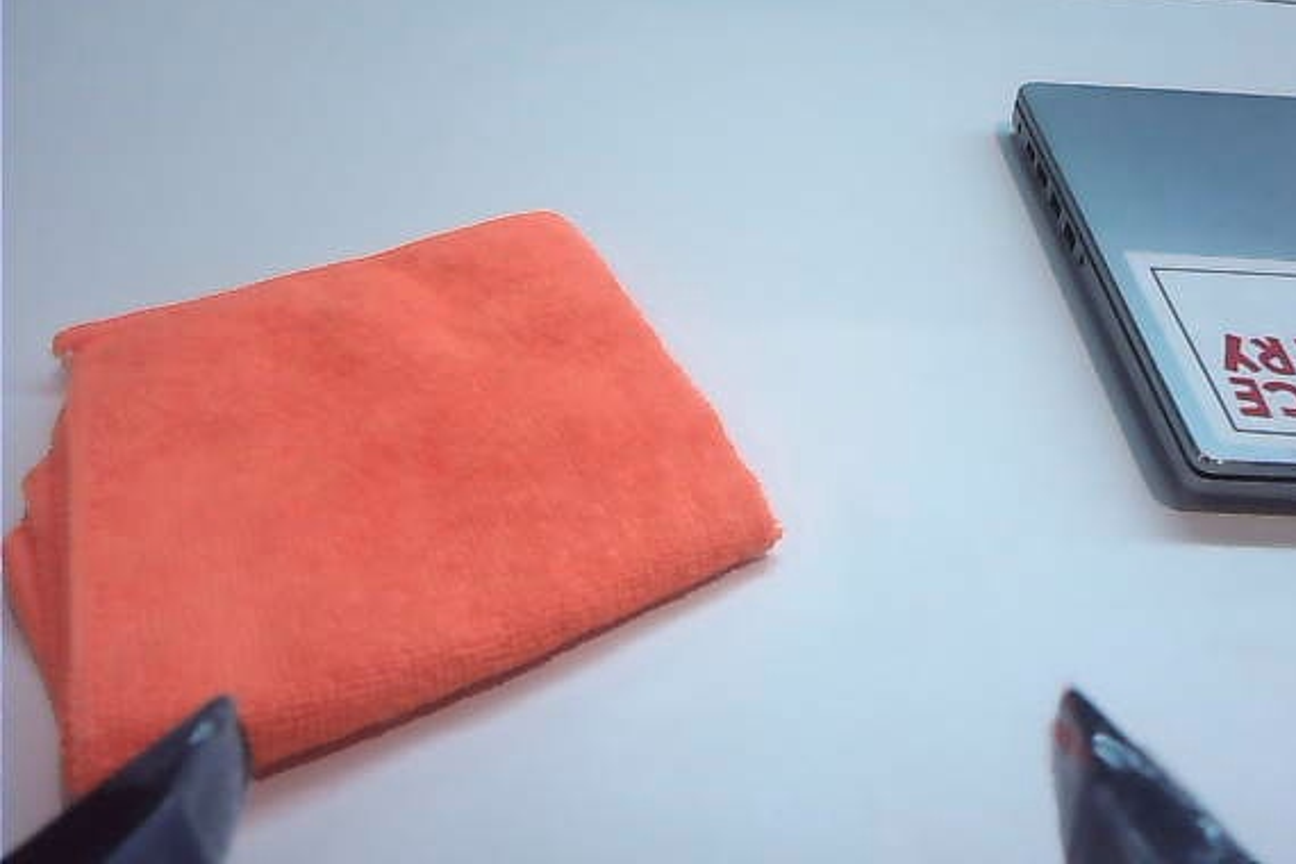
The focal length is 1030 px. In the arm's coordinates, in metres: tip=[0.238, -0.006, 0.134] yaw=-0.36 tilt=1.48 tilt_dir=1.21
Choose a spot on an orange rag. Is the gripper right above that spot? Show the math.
Orange rag: pixel (376, 480)
Where the gripper would land: below the picture
Offset right in the picture ≈ -0.079 m
Offset up in the picture ≈ 0.131 m
Picture right, in the arm's axes = (cos(yaw), sin(yaw)) = (cos(-0.36), sin(-0.36)) = (0.936, -0.352)
Picture up, in the arm's axes = (-sin(yaw), cos(yaw)) = (0.352, 0.936)
Move = offset right * picture right + offset up * picture up = -0.079 * (0.936, -0.352) + 0.131 * (0.352, 0.936) = (-0.028, 0.150) m
Target = tip + move = (0.238, -0.006) + (-0.028, 0.150) = (0.210, 0.144) m
Length of the move = sqrt((-0.028)^2 + 0.150^2) = 0.153 m
Lined up (within 0.02 m)? 0.153 >= 0.02, so no
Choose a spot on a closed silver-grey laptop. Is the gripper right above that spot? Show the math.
Closed silver-grey laptop: pixel (1263, 276)
Where the gripper would land: below the picture
Offset right in the picture ≈ 0.181 m
Offset up in the picture ≈ 0.236 m
Picture right, in the arm's axes = (cos(yaw), sin(yaw)) = (cos(-0.36), sin(-0.36)) = (0.936, -0.352)
Picture up, in the arm's axes = (-sin(yaw), cos(yaw)) = (0.352, 0.936)
Move = offset right * picture right + offset up * picture up = 0.181 * (0.936, -0.352) + 0.236 * (0.352, 0.936) = (0.252, 0.157) m
Target = tip + move = (0.238, -0.006) + (0.252, 0.157) = (0.490, 0.151) m
Length of the move = sqrt(0.252^2 + 0.157^2) = 0.297 m
Lined up (within 0.02 m)? 0.297 >= 0.02, so no
